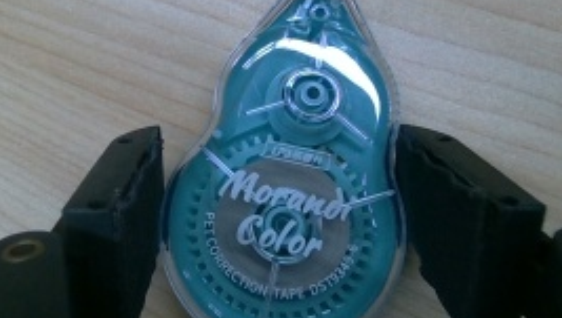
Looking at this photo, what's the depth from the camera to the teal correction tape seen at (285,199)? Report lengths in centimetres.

8.5 cm, roughly.

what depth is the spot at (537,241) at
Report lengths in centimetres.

The depth is 7.0 cm.

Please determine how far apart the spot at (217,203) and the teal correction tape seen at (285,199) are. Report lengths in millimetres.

12 mm or so.

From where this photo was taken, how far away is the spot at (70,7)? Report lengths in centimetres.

Its depth is about 11.1 cm.

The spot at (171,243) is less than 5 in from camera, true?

Yes.

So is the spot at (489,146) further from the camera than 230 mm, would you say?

No.

